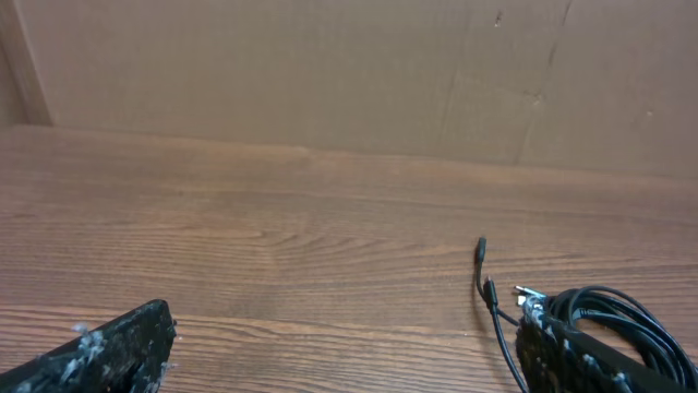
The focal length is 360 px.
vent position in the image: Not found
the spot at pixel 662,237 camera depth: 46.0 cm
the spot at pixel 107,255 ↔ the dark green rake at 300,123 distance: Can't see any dark green rake
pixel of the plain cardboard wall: 273,66
